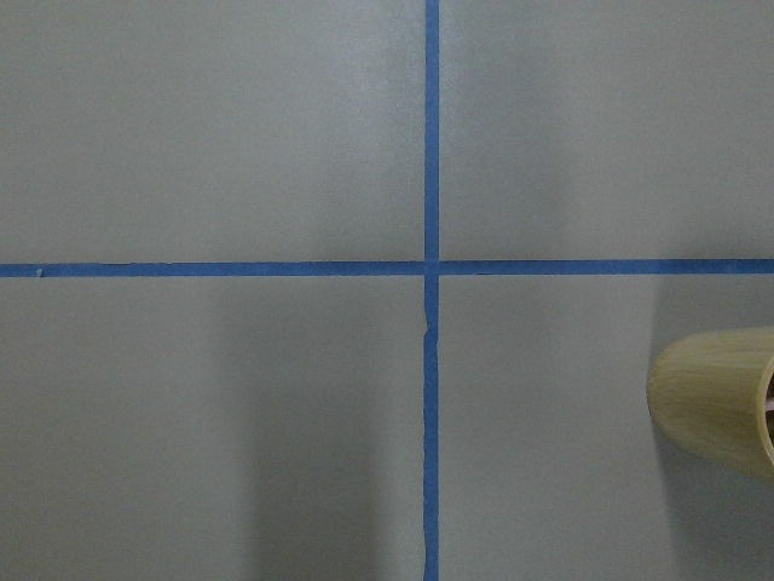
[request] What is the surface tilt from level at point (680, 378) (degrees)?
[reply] around 89°
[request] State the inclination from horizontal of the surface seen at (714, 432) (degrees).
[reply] around 89°
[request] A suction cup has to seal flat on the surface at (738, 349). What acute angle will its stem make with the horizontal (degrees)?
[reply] around 3°
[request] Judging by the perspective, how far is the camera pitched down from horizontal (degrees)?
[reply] around 83°
